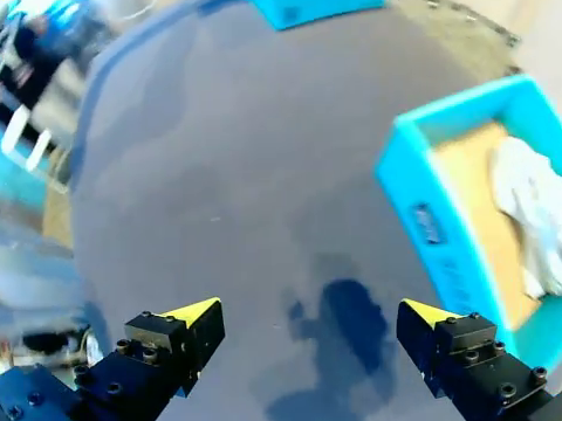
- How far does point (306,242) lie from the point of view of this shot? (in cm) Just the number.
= 34.1
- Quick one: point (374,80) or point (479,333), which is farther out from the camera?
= point (374,80)
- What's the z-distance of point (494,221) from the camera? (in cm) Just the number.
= 28.3
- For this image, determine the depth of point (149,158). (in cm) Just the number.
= 43.2
